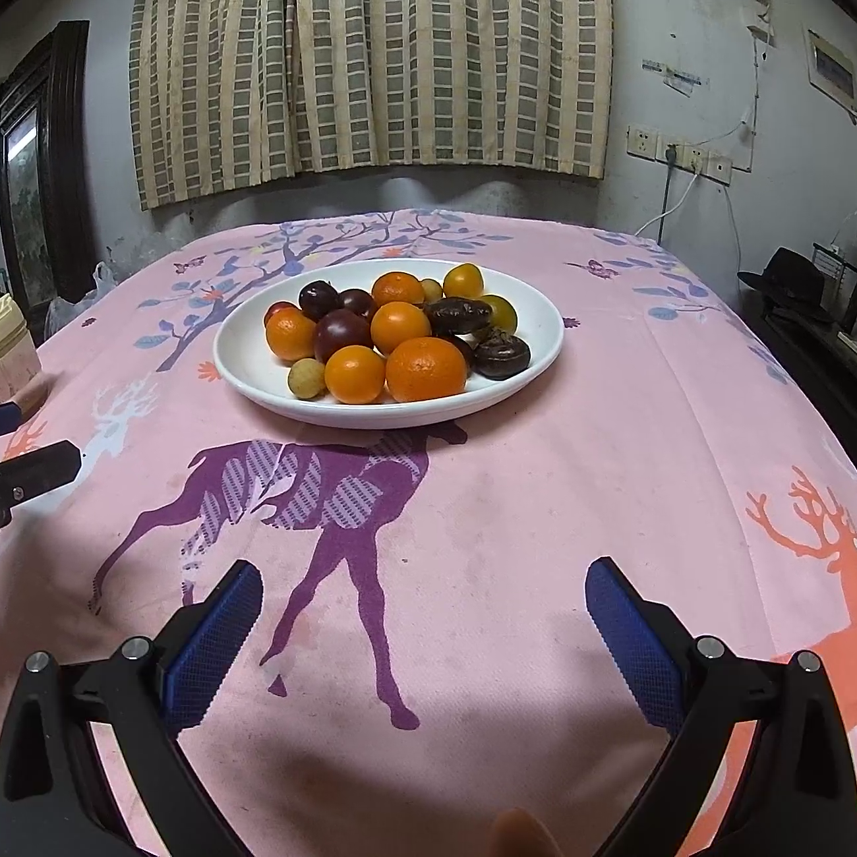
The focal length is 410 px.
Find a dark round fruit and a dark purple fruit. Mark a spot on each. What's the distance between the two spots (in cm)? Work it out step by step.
Dark round fruit: at (340, 328), depth ≈ 24.9 cm
Dark purple fruit: at (358, 302), depth ≈ 28.1 cm
Gap in the image plane ≈ 3.1 cm
Depth gap = 28.1 − 24.9 = 3.2 cm
Straight-line distance = √(gap in the image plane² + depth gap²) = √(3.1² + 3.2²) = 4.5 cm
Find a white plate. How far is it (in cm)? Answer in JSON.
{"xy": [244, 361], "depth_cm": 26.9}
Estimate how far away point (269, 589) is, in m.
0.160
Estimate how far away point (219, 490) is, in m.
0.201
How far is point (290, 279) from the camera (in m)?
0.346
